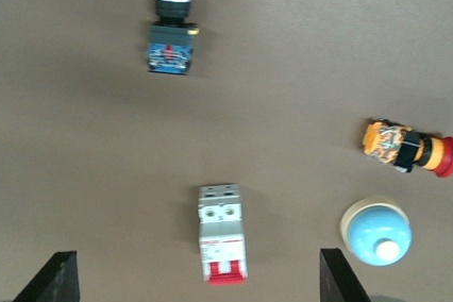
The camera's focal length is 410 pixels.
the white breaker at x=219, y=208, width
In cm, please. Around 3.6 centimeters
